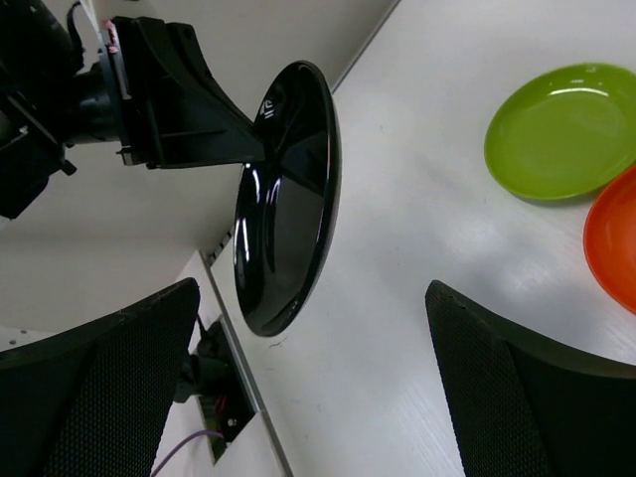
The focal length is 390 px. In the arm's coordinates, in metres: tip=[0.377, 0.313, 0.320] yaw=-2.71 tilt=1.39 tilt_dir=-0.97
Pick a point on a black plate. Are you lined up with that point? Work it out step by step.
Black plate: pixel (290, 191)
Spot straight below the gripper: (536, 366)
Gap right in the image ≈ -0.048 m
Gap up in the image ≈ 0.077 m
Image right, in the arm's axes = (cos(yaw), sin(yaw)) = (cos(-2.71), sin(-2.71)) = (-0.908, -0.418)
Image up, in the arm's axes = (-sin(yaw), cos(yaw)) = (0.418, -0.908)
Move = gap right × image right + gap up × image up = -0.048 × (-0.908, -0.418) + 0.077 × (0.418, -0.908) = (0.076, -0.050) m
Goal = tip + move = (0.377, 0.313) + (0.076, -0.050) = (0.453, 0.263) m
Distance to move = √(0.076² + (-0.050)²) = 0.091 m
Lined up (within 0.02 m)? 0.091 ≥ 0.02, so no
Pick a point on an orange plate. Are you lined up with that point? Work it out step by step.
Orange plate: pixel (610, 226)
Spot straight below the gripper: (536, 366)
Gap right in the image ≈ 0.087 m
Gap up in the image ≈ 0.112 m
Image right, in the arm's axes = (cos(yaw), sin(yaw)) = (cos(-2.71), sin(-2.71)) = (-0.908, -0.418)
Image up, in the arm's axes = (-sin(yaw), cos(yaw)) = (0.418, -0.908)
Move = gap right × image right + gap up × image up = 0.087 × (-0.908, -0.418) + 0.112 × (0.418, -0.908) = (-0.032, -0.138) m
Goal = tip + move = (0.377, 0.313) + (-0.032, -0.138) = (0.345, 0.175) m
Distance to move = √((-0.032)² + (-0.138)²) = 0.142 m
Lined up (within 0.02 m)? 0.142 ≥ 0.02, so no
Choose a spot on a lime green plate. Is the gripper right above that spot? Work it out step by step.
Lime green plate: pixel (561, 136)
Spot straight below the gripper: (536, 366)
Gap right in the image ≈ 0.073 m
Gap up in the image ≈ 0.218 m
Image right, in the arm's axes = (cos(yaw), sin(yaw)) = (cos(-2.71), sin(-2.71)) = (-0.908, -0.418)
Image up, in the arm's axes = (-sin(yaw), cos(yaw)) = (0.418, -0.908)
Move = gap right × image right + gap up × image up = 0.073 × (-0.908, -0.418) + 0.218 × (0.418, -0.908) = (0.025, -0.228) m
Goal = tip + move = (0.377, 0.313) + (0.025, -0.228) = (0.402, 0.085) m
Distance to move = √(0.025² + (-0.228)²) = 0.229 m
Lined up (within 0.02 m)? 0.229 ≥ 0.02, so no
